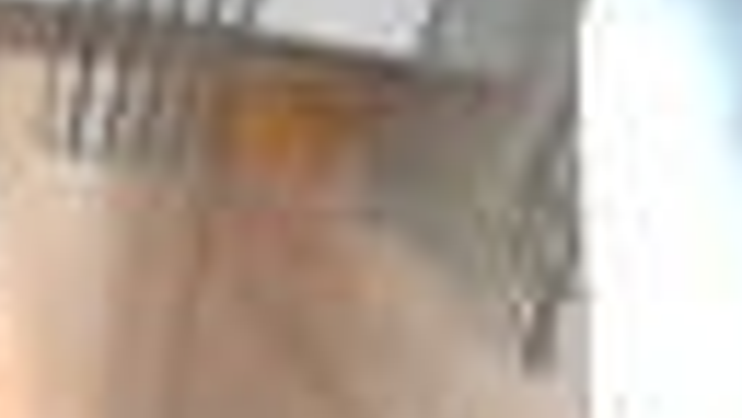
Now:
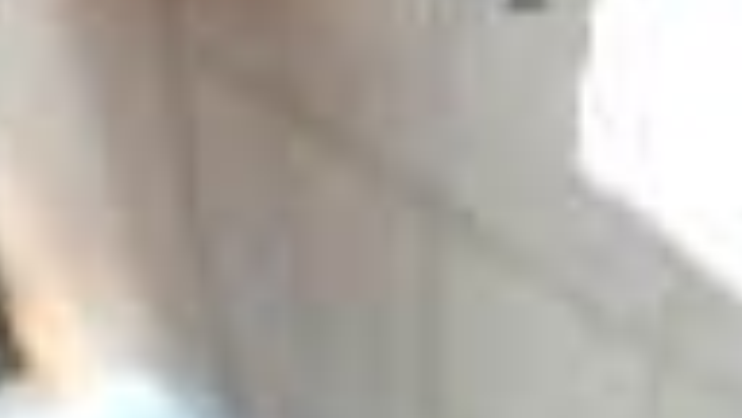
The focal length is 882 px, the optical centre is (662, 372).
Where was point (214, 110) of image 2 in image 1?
[225, 323]
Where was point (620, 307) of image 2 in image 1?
out of view
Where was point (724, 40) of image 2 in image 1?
out of view
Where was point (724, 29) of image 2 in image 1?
out of view
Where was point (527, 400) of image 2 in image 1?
out of view
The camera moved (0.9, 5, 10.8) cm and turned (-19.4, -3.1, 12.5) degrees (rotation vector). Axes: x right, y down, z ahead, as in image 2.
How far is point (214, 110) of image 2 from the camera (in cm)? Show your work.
Same point in image 1: (225, 323)
Lens distortion: too large to triangulate
Estimated depth ~ 236.2 cm
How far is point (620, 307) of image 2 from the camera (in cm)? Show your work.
Same point in image 1: out of view, so can't triangulate
Estimated depth ~ 165.3 cm
